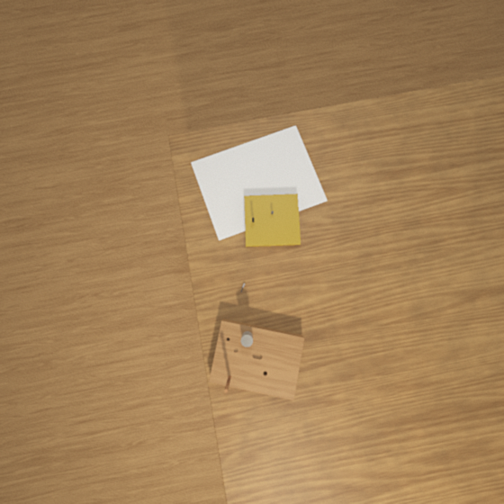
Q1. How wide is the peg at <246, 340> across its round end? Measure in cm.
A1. 2.4 centimetres

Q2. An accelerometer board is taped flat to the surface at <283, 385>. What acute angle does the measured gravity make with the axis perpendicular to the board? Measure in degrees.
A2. 0°

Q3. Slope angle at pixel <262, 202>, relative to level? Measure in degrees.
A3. 0°

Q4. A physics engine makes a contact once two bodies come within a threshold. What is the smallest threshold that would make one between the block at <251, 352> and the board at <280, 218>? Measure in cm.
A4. 17.2 centimetres

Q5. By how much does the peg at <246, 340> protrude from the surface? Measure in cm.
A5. 3.4 centimetres

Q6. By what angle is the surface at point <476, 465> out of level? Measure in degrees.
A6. 0°

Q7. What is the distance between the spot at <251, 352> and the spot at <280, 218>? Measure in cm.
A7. 30.5 centimetres

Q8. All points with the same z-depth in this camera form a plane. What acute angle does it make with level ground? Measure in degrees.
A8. 7°

